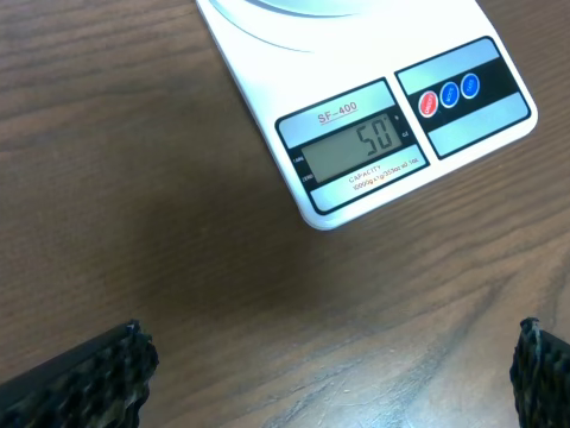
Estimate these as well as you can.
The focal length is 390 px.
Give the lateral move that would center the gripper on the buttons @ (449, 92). 6 cm to the right
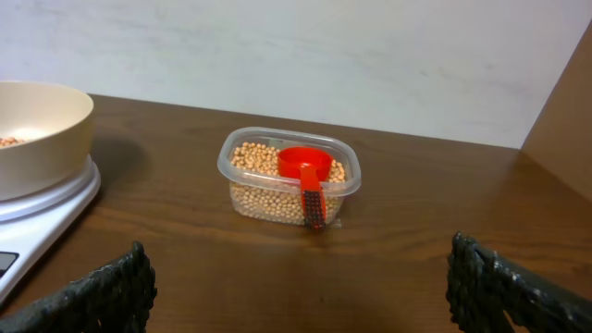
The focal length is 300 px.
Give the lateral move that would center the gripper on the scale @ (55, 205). 23 cm to the left
